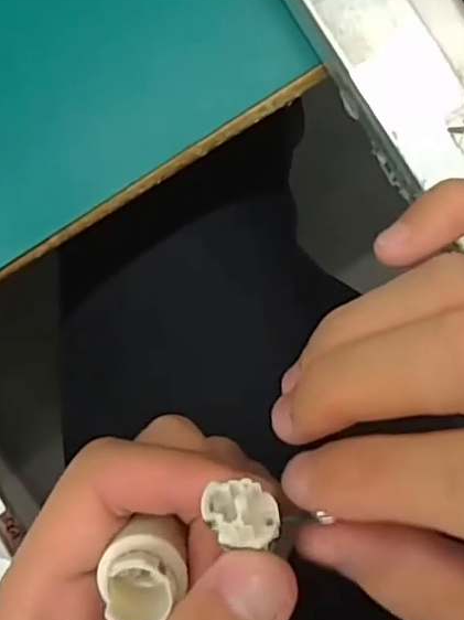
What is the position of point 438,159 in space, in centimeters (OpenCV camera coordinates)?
(6.8, -5.1, 21.9)

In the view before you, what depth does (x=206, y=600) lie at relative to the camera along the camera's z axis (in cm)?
13.3

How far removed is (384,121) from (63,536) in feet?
0.533

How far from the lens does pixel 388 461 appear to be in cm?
12.7

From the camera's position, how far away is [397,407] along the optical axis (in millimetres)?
129

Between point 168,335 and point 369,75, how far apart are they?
0.151 m

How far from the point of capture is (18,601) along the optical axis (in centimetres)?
15.8

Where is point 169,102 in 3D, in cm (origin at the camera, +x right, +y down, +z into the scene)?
(-2.7, -8.7, 26.7)

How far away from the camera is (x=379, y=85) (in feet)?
0.719

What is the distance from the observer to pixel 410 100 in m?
0.219

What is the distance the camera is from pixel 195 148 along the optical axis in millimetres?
243

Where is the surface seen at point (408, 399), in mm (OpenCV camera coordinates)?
(34, 17, 128)

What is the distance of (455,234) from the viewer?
153 mm

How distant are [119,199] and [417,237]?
0.417 feet

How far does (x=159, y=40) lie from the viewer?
262mm
